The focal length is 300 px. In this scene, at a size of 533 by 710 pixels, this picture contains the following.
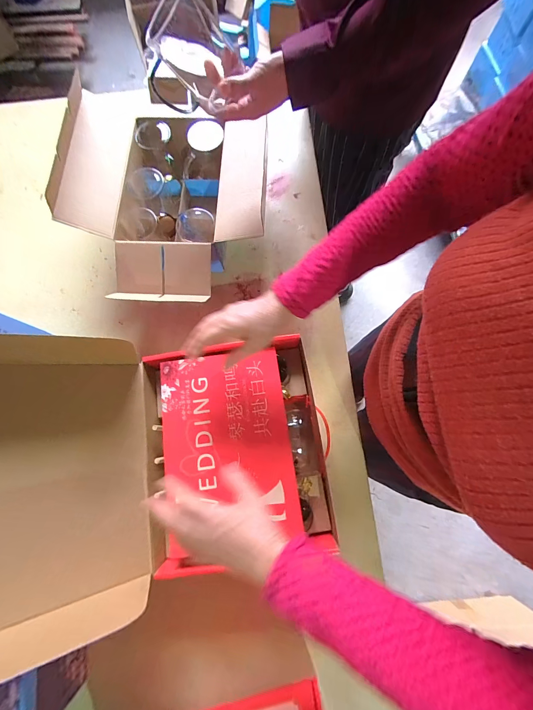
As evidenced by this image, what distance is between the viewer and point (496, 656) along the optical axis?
244 mm

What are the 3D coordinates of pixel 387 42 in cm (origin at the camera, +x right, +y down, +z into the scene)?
(15.4, -40.0, 38.8)

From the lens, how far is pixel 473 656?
0.796ft

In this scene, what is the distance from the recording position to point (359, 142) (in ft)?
2.108

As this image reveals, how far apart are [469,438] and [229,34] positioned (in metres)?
2.084

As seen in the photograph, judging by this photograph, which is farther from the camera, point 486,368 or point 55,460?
point 55,460

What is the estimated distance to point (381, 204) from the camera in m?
0.345

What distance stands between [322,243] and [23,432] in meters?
0.473

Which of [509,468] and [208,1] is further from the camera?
[208,1]

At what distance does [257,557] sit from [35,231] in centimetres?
81.8

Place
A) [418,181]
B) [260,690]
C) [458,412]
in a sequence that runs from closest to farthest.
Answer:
1. [458,412]
2. [418,181]
3. [260,690]

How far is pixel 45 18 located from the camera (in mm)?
1525

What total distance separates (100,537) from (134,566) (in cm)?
6.3

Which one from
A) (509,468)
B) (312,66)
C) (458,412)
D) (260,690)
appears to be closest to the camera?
(509,468)

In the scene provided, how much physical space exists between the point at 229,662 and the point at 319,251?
0.669 metres

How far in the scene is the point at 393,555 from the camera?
1.111 metres

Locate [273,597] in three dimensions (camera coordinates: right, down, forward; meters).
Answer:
(0.007, 0.239, 0.298)

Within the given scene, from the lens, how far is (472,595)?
1.071 m

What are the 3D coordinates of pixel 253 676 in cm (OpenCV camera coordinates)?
(-2.1, 52.5, 49.5)

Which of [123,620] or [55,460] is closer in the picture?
[123,620]

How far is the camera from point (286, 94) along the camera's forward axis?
1.455 feet

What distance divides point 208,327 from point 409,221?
10.68 inches

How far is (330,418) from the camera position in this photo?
594 millimetres
